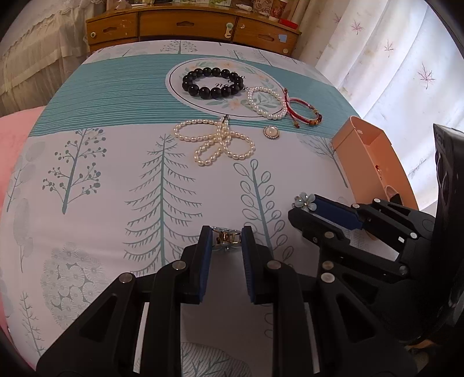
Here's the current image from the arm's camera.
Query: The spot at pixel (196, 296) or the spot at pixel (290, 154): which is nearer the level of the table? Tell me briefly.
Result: It's the spot at pixel (290, 154).
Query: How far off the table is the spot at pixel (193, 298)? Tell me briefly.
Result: Its height is 0.052 m.
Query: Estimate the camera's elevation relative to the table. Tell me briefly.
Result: It's 0.136 m up.
